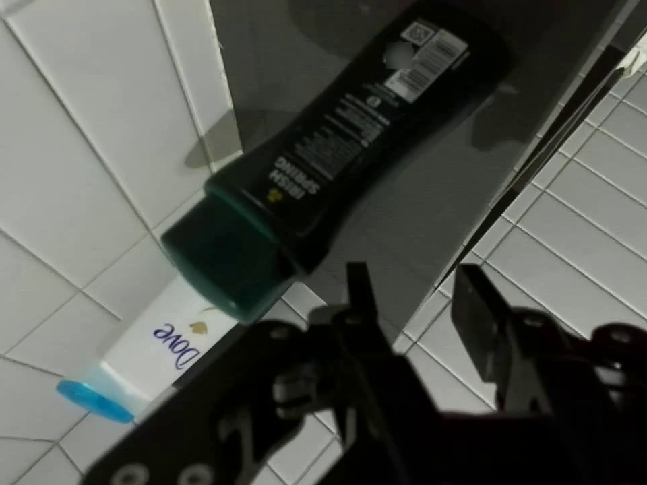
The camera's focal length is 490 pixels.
Input: does the black bottle located at (350, 127) sit further than 70 mm away from the lens
Output: Yes
Input: does point (476, 104) sit further than 300 mm away from the lens
Output: No
Input: does point (358, 225) sit further than 960 mm away from the lens
Output: No
Input: does point (447, 362) sit further than 500 mm away from the lens
Output: Yes
Input: does point (119, 252) sit further than 210 mm away from the lens
Output: Yes
Input: does point (203, 251) sit further than 300 mm away from the lens
Output: No
Input: For this photo, is point (28, 413) or point (538, 104) closer to the camera?
Output: point (538, 104)
Input: I need the actual distance from point (203, 251) to the black bottle located at (350, 127), not the on-screen one. [millimeters] Just the number.
Output: 62
